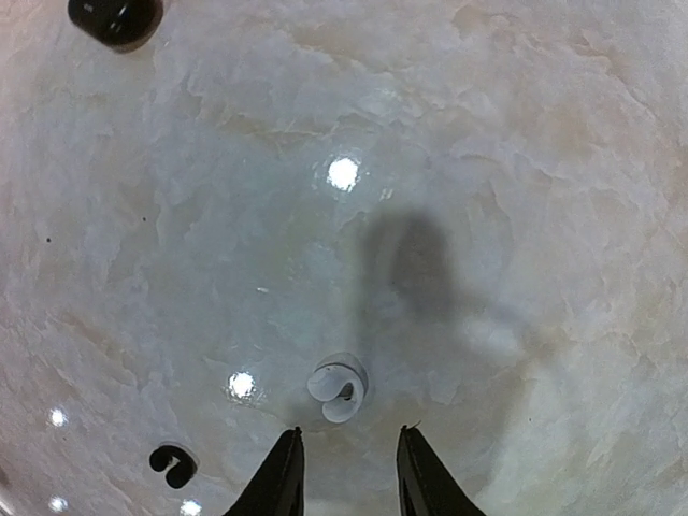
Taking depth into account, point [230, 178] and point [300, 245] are 4.4 cm apart.
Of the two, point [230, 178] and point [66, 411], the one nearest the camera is point [230, 178].
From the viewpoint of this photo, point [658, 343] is 15.3 cm away.
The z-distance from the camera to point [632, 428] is 15.9 cm.
